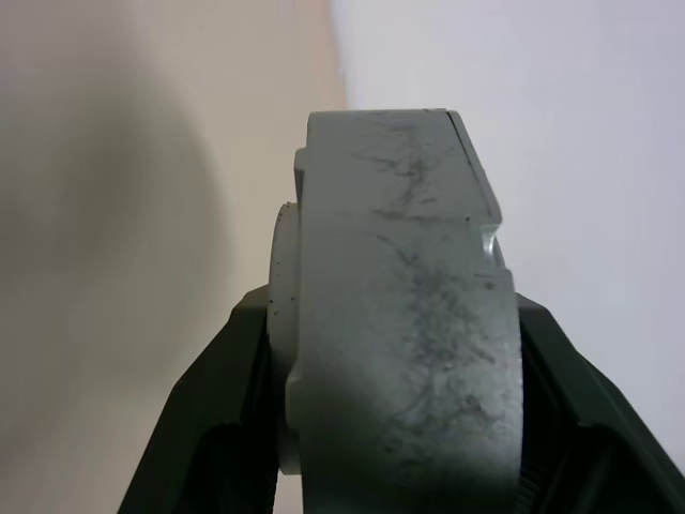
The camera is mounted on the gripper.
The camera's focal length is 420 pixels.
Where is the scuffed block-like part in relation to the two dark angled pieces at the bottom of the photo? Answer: The scuffed block-like part is between the two dark angled pieces.
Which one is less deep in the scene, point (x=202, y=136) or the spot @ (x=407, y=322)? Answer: spot @ (x=407, y=322)
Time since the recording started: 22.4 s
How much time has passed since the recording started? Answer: 22.4 s have passed since the recording started.
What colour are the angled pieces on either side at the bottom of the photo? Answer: The angled pieces are black.
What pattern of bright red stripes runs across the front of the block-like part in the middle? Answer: No red stripes; it has dark smudges.
